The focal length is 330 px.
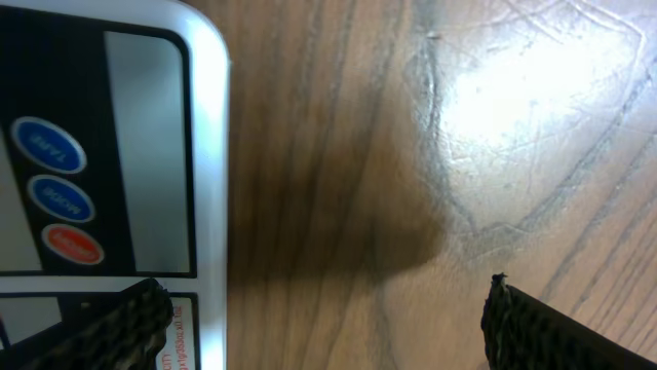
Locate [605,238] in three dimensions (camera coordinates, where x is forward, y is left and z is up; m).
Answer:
(0.117, -0.097, -0.019)

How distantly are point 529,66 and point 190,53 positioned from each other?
0.088 meters

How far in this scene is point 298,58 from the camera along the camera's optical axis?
0.089 metres

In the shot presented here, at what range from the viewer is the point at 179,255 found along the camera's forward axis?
9.6 centimetres

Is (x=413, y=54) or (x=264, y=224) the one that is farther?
(x=264, y=224)

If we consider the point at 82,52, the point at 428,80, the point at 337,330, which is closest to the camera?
the point at 82,52

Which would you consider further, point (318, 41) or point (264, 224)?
point (264, 224)

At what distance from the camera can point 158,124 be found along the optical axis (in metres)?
0.079

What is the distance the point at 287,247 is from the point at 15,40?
3.34 inches

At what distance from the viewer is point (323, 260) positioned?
117 millimetres

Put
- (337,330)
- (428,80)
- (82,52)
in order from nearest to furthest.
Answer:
(82,52) < (428,80) < (337,330)

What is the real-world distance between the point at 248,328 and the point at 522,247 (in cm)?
10.6

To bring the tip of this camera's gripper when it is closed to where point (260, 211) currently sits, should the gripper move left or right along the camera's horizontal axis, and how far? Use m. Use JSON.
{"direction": "left", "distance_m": 0.022}

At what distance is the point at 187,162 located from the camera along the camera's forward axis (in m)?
0.084

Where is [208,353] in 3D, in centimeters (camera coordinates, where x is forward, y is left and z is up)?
(11.4, 4.2, -5.8)

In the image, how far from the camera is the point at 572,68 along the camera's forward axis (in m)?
0.092

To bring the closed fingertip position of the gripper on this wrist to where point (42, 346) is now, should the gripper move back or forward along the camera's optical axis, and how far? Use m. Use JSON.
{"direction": "back", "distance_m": 0.037}

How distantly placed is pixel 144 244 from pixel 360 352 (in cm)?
9.4

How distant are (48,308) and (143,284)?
3.6 centimetres

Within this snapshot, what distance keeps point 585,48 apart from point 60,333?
5.55 inches

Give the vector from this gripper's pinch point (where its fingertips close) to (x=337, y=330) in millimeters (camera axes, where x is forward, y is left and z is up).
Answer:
(36, -4, -24)

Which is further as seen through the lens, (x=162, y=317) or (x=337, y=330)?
(x=337, y=330)

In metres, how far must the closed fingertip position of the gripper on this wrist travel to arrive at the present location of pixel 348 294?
0.030

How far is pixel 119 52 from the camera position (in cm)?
7.1

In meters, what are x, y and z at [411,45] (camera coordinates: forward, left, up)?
(0.089, -0.022, 0.037)

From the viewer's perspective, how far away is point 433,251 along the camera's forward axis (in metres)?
0.117

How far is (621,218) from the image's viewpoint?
11.4 cm
